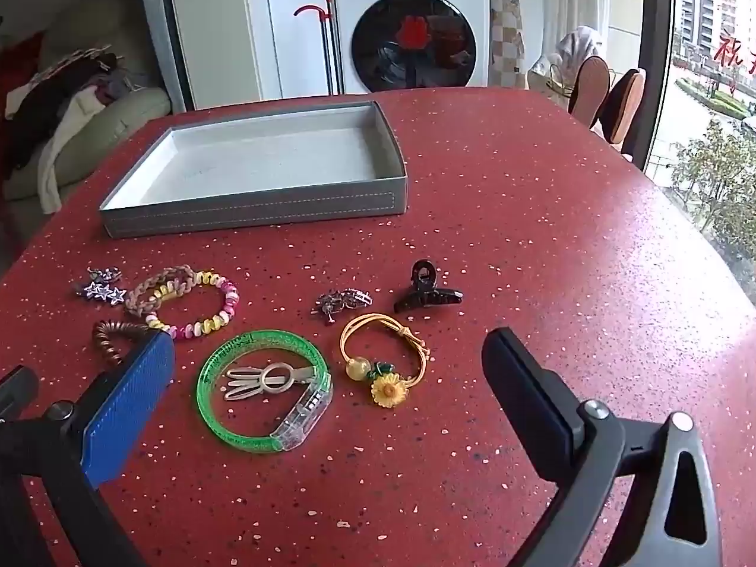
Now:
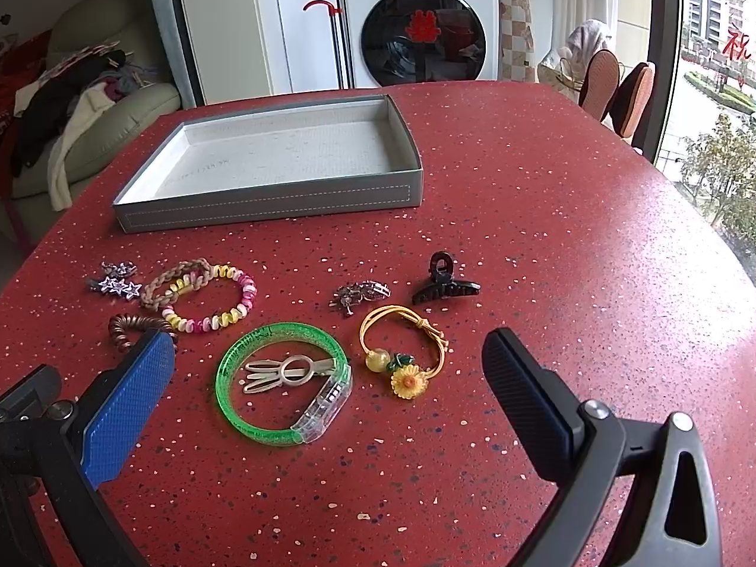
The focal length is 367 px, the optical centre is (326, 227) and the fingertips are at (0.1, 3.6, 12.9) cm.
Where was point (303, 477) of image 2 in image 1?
[283, 484]
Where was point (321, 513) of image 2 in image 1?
[301, 521]
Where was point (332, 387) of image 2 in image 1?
[312, 395]
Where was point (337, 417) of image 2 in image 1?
[317, 425]
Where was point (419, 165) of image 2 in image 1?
[404, 172]
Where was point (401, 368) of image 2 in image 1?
[381, 376]
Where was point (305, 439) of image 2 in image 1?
[285, 446]
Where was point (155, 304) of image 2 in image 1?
[139, 310]
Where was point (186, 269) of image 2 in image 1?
[170, 275]
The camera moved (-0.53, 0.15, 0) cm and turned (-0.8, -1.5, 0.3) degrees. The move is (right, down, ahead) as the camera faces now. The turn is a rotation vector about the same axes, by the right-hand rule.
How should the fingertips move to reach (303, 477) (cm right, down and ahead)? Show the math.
In image 1: (283, 484)
Lens distortion: too large to triangulate
Depth ≈ 14.7 cm
Right of the camera ≈ -1.1 cm
Down from the camera ≈ 12.1 cm
From the fingertips = (right, down, depth) - fingertips = (-1.1, 12.1, 14.7) - (0.1, 3.6, 12.9) = (-1.2, 8.5, 1.8) cm
Between the fingers? no
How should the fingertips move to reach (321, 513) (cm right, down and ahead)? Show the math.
In image 1: (301, 521)
Lens distortion: too large to triangulate
Depth ≈ 13.1 cm
Right of the camera ≈ -0.2 cm
Down from the camera ≈ 13.2 cm
From the fingertips = (right, down, depth) - fingertips = (-0.2, 13.2, 13.1) - (0.1, 3.6, 12.9) = (-0.3, 9.6, 0.2) cm
Between the fingers? no
